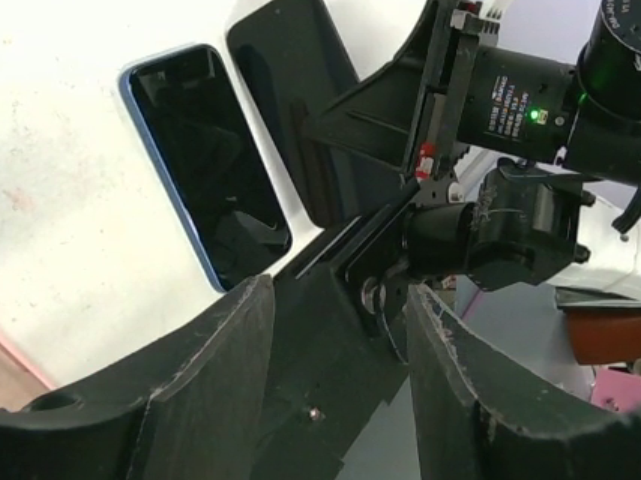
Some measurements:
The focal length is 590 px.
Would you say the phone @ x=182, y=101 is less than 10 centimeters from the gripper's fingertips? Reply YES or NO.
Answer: NO
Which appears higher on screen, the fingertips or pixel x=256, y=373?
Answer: the fingertips
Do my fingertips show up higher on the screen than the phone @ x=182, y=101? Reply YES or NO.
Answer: NO
